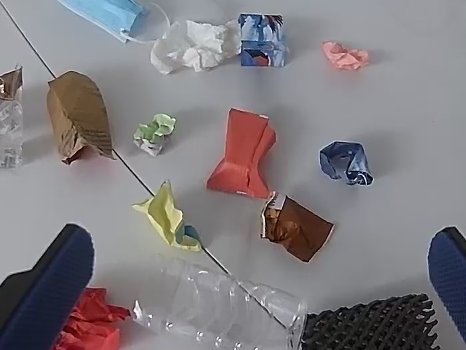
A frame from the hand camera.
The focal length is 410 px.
What's the distance from my viewpoint to the white tissue located at [198, 46]? Report lengths in mm. Roughly is fine.

445 mm.

Teleop here, how wide is the white tissue located at [198, 46] so I can set the jaws? Report lengths in mm. Roughly is fine.

97 mm.

What's the distance to the brown wrapper located at [75, 104] from the camera position? Report lengths in mm. Roughly is fine.

359 mm.

